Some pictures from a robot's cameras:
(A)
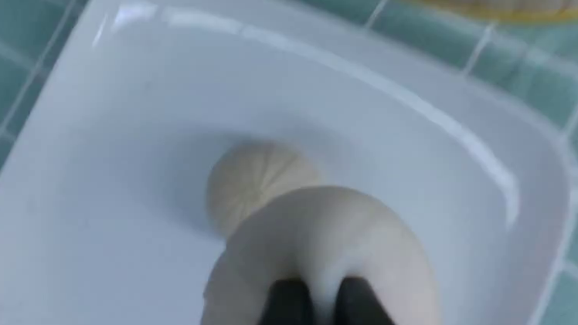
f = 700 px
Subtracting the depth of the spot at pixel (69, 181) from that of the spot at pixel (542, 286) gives -0.064 m.
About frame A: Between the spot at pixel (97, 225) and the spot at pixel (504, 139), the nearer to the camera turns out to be the spot at pixel (504, 139).
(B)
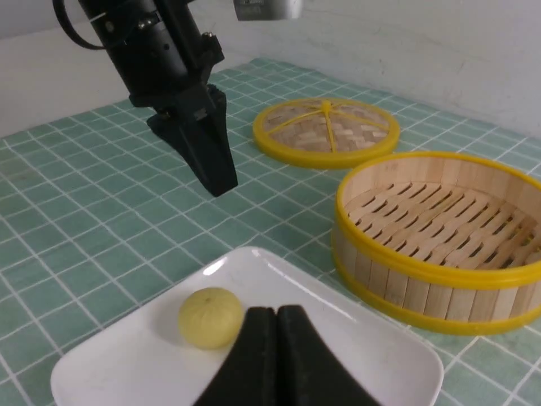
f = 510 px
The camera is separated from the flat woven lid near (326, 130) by 0.785 m.
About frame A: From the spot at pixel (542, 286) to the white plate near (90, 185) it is 0.225 m.
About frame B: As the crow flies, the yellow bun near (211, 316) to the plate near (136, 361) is 0.079 m.
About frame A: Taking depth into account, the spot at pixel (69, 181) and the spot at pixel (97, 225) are 0.027 m apart.
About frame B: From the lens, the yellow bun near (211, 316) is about 0.418 m away.
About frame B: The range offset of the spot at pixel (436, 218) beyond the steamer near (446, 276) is 0.136 m.
